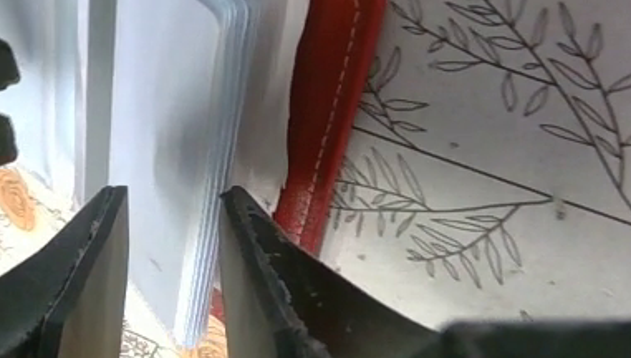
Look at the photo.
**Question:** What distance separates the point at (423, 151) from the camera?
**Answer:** 136 mm, roughly.

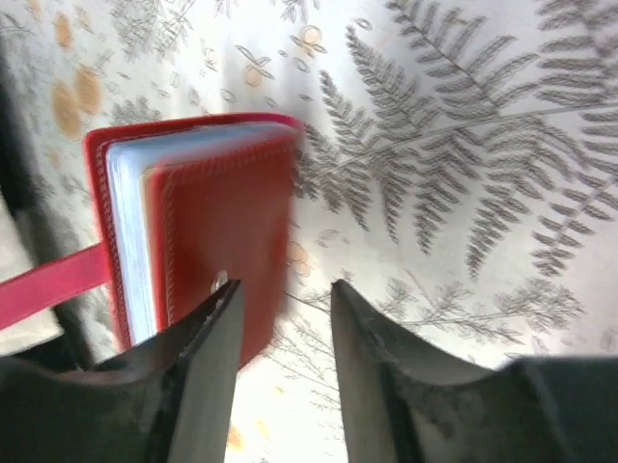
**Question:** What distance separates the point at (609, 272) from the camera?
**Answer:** 122 mm, roughly.

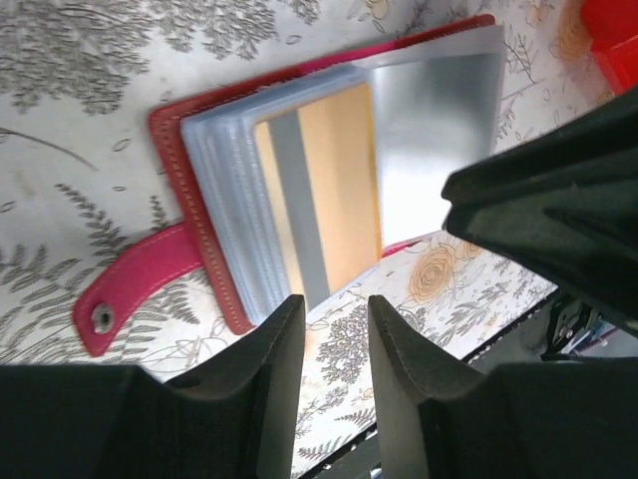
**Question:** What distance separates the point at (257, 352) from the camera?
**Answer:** 91 mm, roughly.

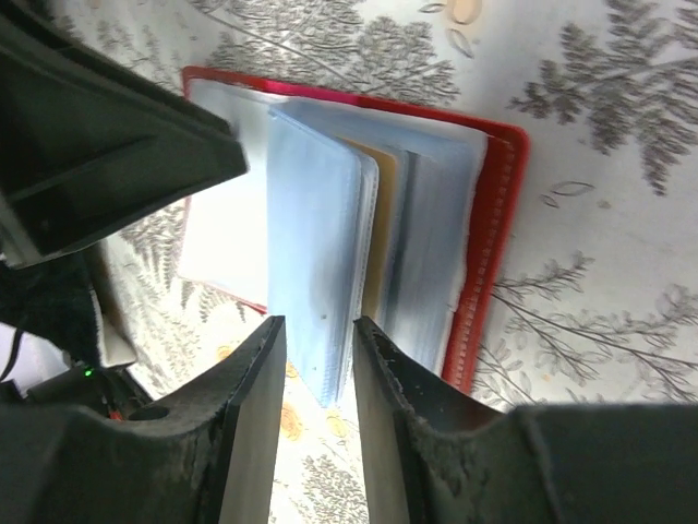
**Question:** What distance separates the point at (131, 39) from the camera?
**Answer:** 234 mm, roughly.

